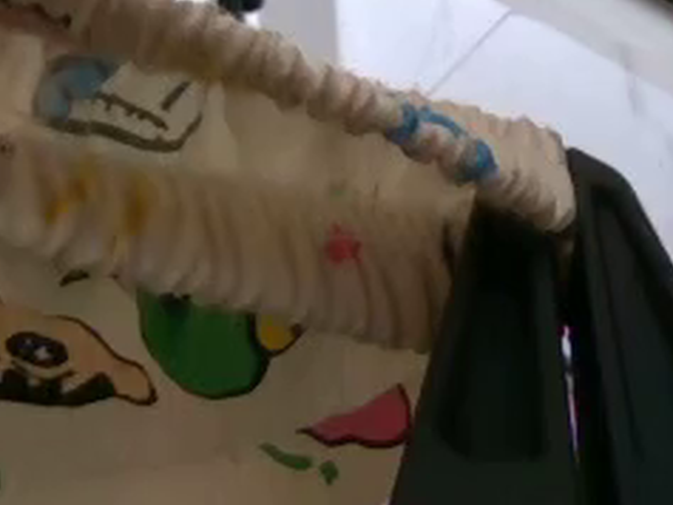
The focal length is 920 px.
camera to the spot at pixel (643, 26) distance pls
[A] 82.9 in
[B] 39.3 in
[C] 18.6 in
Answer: [B]
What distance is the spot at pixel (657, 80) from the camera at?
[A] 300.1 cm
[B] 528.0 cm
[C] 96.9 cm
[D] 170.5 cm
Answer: [C]
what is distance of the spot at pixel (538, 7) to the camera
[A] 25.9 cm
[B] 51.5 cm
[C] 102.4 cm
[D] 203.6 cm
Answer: [C]
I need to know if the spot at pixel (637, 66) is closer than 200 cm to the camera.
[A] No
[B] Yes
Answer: [B]
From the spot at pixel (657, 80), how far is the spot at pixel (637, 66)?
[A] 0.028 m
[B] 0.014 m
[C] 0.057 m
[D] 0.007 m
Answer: [A]
